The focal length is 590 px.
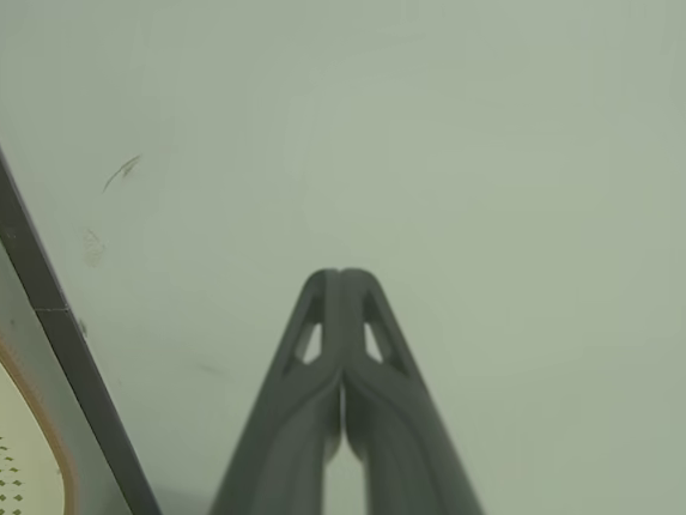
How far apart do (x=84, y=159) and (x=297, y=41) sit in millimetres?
243

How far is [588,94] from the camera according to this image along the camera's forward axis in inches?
17.54

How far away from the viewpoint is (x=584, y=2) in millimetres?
409

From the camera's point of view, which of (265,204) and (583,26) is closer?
(583,26)

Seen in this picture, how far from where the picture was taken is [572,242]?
0.52m

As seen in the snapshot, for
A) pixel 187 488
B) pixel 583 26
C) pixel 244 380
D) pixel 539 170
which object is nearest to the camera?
pixel 583 26

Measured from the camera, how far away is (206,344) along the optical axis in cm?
66.6

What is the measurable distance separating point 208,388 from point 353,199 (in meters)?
0.32

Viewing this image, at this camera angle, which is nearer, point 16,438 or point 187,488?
point 16,438

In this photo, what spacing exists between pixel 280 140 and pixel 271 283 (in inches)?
6.28

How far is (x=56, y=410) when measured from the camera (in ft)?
2.28

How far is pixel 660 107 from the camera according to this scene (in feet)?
1.44

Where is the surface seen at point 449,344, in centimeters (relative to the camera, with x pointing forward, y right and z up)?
(61.2, 10.9, -8.9)

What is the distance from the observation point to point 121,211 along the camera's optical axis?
1.905 feet

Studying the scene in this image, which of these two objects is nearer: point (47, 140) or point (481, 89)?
point (481, 89)

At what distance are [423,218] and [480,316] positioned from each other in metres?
0.12

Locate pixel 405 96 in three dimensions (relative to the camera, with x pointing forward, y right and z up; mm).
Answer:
(471, 50, 131)

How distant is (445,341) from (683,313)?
0.22m

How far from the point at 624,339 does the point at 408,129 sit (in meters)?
0.30

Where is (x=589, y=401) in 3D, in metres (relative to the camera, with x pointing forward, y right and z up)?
(0.623, 0.257, -0.151)

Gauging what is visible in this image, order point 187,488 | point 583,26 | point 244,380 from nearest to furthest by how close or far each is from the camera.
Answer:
point 583,26, point 244,380, point 187,488

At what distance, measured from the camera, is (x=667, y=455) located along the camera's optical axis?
646mm

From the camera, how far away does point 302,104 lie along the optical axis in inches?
19.29
